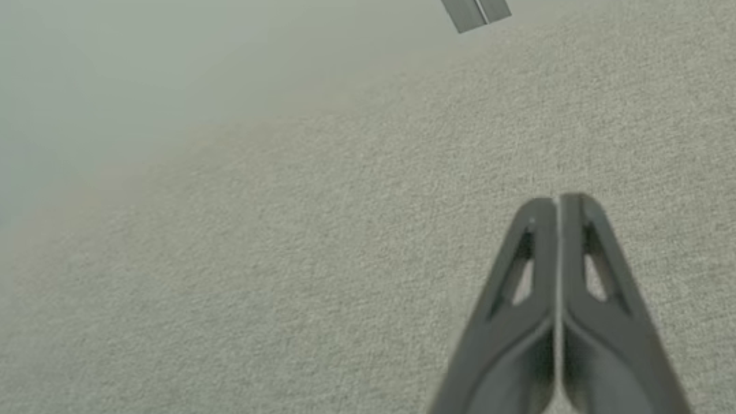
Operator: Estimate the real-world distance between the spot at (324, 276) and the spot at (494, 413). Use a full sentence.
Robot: Going straight from the spot at (324, 276) to the spot at (494, 413) covers 262 mm.
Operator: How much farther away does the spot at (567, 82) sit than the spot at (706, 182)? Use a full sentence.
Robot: Seen from the camera, the spot at (567, 82) lies further off than the spot at (706, 182) by about 108 mm.
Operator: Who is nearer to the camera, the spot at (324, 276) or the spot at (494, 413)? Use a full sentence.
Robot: Between the spot at (324, 276) and the spot at (494, 413), the one more in the foreground is the spot at (494, 413).
